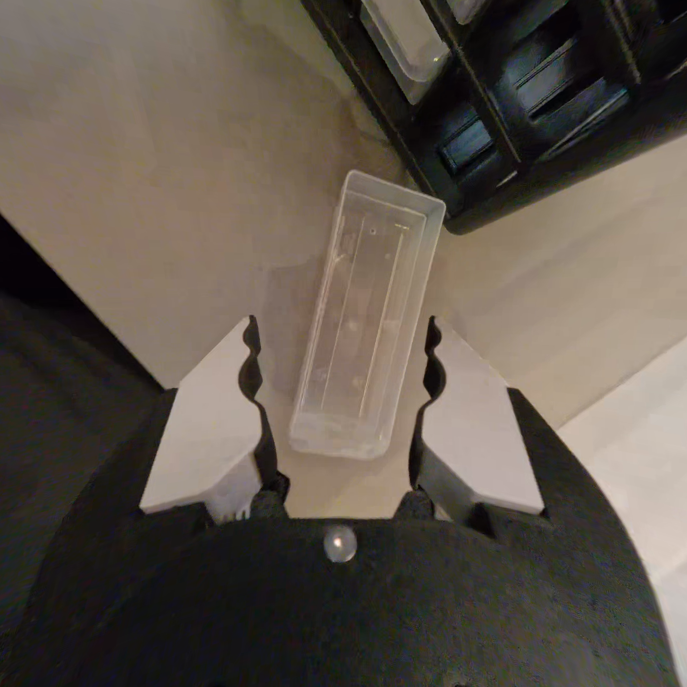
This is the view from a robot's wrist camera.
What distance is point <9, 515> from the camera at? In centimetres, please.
17.3 centimetres
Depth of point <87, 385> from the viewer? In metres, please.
0.182 metres
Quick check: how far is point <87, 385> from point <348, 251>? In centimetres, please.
18.6 centimetres
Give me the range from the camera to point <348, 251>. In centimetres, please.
18.8 centimetres
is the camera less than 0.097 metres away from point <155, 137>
no
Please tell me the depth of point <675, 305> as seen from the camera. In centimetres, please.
24.3 centimetres
